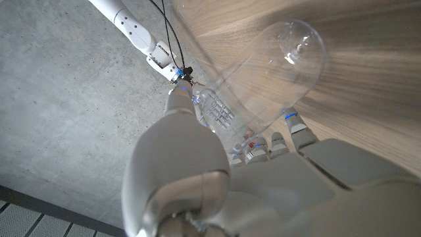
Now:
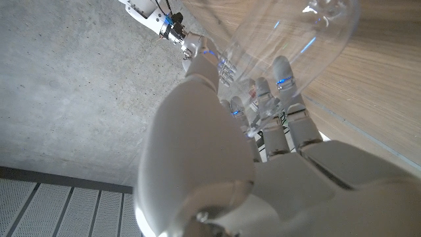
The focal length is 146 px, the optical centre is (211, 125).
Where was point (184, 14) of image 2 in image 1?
[195, 67]
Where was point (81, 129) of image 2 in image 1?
[75, 151]
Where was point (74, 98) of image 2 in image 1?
[78, 120]
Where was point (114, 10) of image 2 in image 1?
[137, 55]
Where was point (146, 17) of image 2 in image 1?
[162, 67]
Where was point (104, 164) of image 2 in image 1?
[86, 192]
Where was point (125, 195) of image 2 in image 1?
[98, 233]
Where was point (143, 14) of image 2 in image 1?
[159, 65]
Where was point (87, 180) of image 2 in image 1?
[61, 208]
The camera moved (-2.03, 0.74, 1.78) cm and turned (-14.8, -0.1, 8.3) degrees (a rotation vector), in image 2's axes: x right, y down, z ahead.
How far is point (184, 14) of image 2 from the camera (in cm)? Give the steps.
Same point in image 1: (195, 67)
Lens distortion: small, but non-square pixels can throw off triangulation
Estimated depth ≈ 87.7 cm
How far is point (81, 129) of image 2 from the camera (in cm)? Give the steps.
Same point in image 1: (75, 151)
Lens distortion: small
Corrected for the turn = (75, 151) rotated by (14.8, 0.1, -8.3) degrees = (82, 132)
Disparity in y = 132 − 129 = 3 px, too small to triangulate
Estimated depth ≈ 102.3 cm
